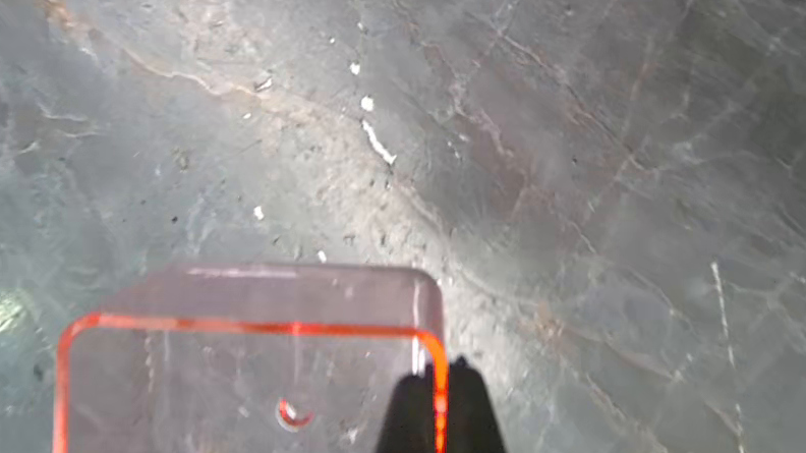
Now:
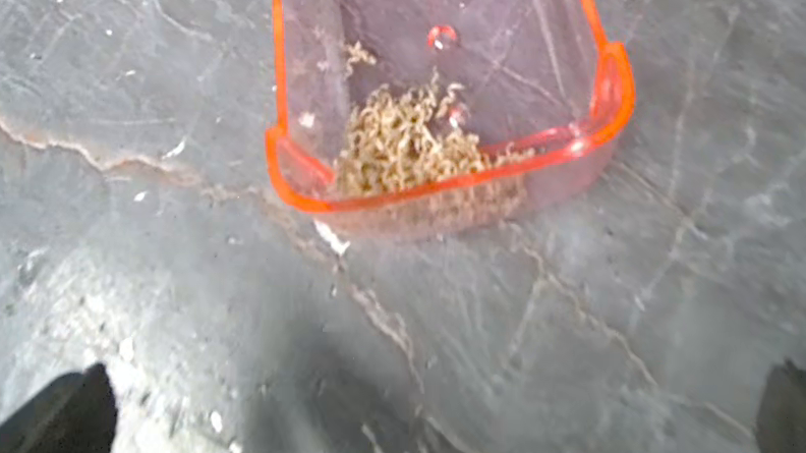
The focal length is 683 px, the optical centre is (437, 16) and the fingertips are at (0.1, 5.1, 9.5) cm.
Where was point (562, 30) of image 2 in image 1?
[553, 6]
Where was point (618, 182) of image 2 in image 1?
[584, 127]
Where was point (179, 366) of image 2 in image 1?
[295, 224]
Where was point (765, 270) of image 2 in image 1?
[679, 191]
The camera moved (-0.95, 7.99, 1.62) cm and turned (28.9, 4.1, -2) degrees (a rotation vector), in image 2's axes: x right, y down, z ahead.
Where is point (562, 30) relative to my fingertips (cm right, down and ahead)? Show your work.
Same point in image 1: (553, 6)
Lens distortion: small
With the camera's turn undone = (553, 6) rotated by (-28.9, -4.1, 2) degrees = (508, 382)
Shift in y = 382 − 30 = 352 px
Pixels from centre = 382 − 16 = 366 px
Depth = (focal length × move down − pixels from centre × move ahead) ÷ shift = (683 × 7.99 − 366 × 1.62) ÷ 352 = (5457.17 − 592.92) ÷ 352 = 4864.25 ÷ 352 = 13.8 cm
Right of the camera = (x − centre x) × depth ÷ focal length = (562 − 437) × 13.8 ÷ 683 = 2.5 cm
Down from the camera = (y − centre y) × depth ÷ focal length = (30 − 16) × 13.8 ÷ 683 = 0.3 cm
From the fingertips = (right, down, depth) − fingertips = (2.5, 0.3, 13.8) − (0.1, 5.1, 9.5) = (2.4, -4.8, 4.3) cm
Is that point where the fingertips would close? no
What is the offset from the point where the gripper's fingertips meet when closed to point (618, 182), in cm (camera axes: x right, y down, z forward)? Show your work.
Same point in image 1: (584, 127)
Lens distortion: small
With the camera's turn undone = (584, 127) rotated by (-28.9, -4.1, 2) degrees = (551, 553)
Shift in y = 553 − 182 = 371 px
Pixels from centre = 553 − 16 = 537 px
Depth = (focal length × move down − pixels from centre × move ahead) ÷ shift = (683 × 7.99 − 537 × 1.62) ÷ 371 = (5457.17 − 869.94) ÷ 371 = 4587.23 ÷ 371 = 12.4 cm
Right of the camera ≈ 3.3 cm
Down from the camera ≈ 2.8 cm
From the fingertips = (right, down, depth) − fingertips = (3.3, 2.8, 12.4) − (0.1, 5.1, 9.5) = (3.2, -2.3, 2.9) cm
Is that point where the fingertips would close? no
